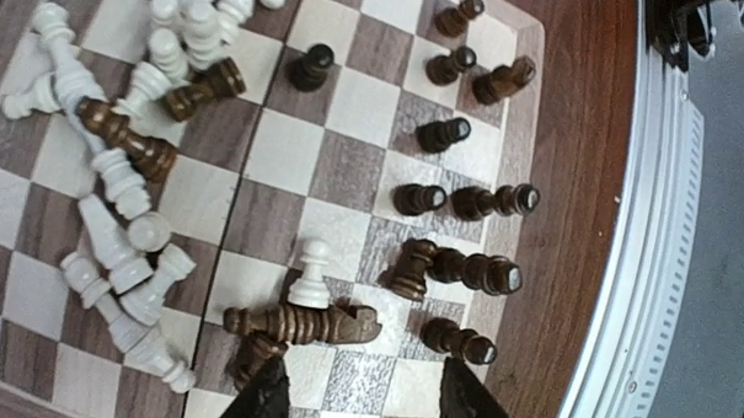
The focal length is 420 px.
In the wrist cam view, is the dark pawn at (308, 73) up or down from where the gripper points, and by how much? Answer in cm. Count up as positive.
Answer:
5.1
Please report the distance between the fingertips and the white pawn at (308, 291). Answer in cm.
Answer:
6.4
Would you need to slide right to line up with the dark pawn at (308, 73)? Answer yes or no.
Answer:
No
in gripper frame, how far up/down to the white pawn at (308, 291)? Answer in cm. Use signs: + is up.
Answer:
-2.2
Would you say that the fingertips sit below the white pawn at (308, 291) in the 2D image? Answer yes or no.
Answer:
Yes
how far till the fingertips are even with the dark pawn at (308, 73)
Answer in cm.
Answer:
10.3
